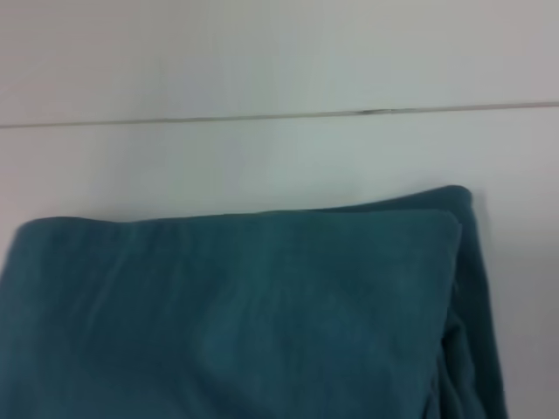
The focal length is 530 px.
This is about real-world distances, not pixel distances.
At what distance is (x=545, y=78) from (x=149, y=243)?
24.2 centimetres

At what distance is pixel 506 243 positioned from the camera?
0.257 meters

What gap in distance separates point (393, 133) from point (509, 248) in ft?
0.302

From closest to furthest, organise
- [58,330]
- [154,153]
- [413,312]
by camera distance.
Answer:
[413,312] < [58,330] < [154,153]

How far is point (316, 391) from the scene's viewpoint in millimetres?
243

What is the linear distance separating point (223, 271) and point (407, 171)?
115 millimetres

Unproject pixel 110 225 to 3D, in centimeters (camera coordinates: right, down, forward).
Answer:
(-10.6, 0.9, 32.3)

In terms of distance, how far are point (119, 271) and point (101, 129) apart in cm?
11.7

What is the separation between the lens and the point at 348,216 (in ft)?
0.924

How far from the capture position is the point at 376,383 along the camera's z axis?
0.779 feet

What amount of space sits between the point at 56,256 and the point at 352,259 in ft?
0.590

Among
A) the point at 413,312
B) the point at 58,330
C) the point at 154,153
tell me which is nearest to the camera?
the point at 413,312

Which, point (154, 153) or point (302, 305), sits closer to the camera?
point (302, 305)

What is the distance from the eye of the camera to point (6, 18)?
1.540ft

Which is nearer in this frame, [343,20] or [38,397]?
[38,397]

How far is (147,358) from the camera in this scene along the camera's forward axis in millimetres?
273

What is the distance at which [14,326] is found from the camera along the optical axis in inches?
11.94

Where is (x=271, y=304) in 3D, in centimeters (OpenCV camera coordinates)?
(-0.7, 4.7, 26.8)

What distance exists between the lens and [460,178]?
281 mm

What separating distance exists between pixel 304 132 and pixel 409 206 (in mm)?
83

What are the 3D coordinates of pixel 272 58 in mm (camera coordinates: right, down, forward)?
(-8, -104, 360)

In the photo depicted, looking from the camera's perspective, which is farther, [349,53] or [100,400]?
[349,53]

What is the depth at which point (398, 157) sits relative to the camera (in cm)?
29.7
